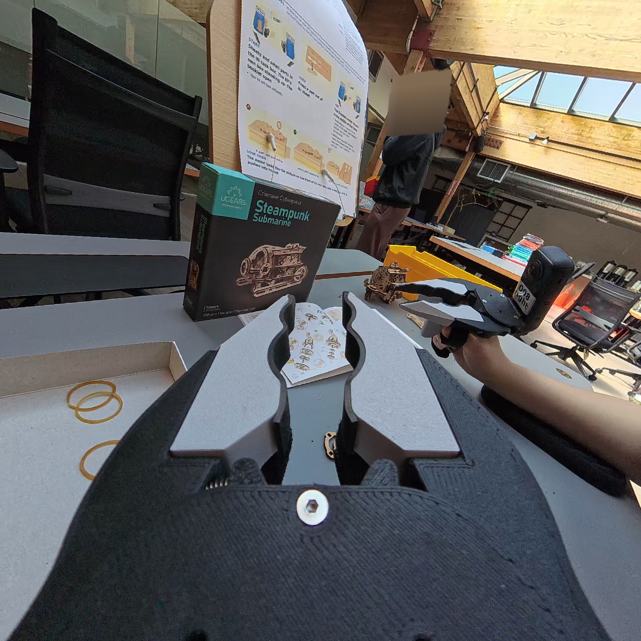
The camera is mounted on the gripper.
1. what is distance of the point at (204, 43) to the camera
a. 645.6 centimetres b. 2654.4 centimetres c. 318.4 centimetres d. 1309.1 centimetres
c
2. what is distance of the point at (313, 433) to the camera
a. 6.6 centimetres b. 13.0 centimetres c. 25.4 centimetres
c
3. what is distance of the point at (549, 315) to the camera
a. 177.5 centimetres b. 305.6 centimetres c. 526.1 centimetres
b
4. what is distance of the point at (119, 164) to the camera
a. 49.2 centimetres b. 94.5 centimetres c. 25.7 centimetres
b
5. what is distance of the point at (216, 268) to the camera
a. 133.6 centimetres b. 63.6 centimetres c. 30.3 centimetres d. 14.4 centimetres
c
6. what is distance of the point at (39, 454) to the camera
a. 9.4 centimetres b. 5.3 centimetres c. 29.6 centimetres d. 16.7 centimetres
d
